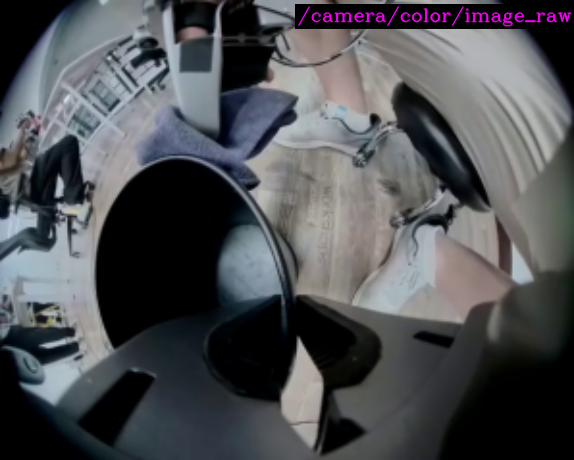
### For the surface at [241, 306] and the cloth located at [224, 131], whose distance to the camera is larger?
cloth located at [224, 131]

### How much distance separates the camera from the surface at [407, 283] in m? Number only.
0.190

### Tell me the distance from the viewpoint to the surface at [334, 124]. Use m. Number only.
0.266

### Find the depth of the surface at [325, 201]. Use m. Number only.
0.324

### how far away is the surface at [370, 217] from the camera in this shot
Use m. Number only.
0.310

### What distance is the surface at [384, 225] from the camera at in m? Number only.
0.303

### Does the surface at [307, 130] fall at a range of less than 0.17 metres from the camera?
no

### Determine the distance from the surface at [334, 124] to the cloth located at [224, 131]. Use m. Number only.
0.287

